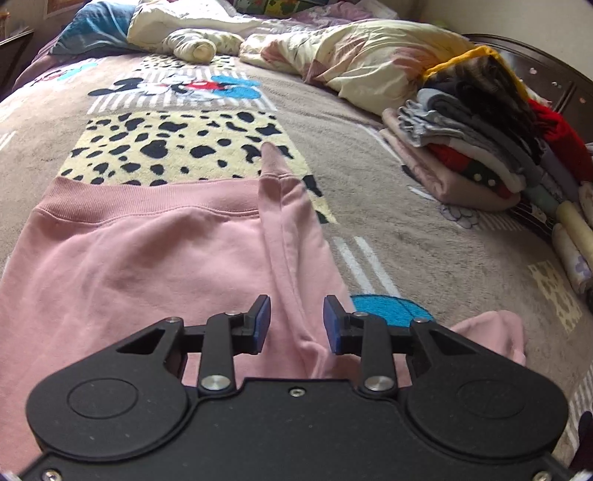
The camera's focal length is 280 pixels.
[request] Judging by depth only, is the surface at (x=279, y=369) nearer to the viewer than the surface at (x=182, y=88)?
[reply] yes
[request] Give me the direct distance from the surface at (x=182, y=88) to the surface at (x=377, y=287). Reply in plain English.
[reply] 0.492 m or so.
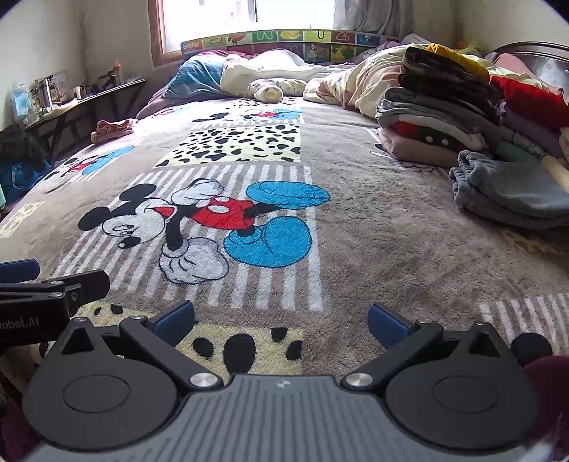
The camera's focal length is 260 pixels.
[request] Judging by depth only, is the surface at (x=231, y=43) nearer to the viewer than the surface at (x=418, y=233)?
[reply] no
[request] Give me the direct distance from the surface at (x=195, y=350) to the surface at (x=319, y=107). Reply in plain English.
[reply] 0.923 m or so.
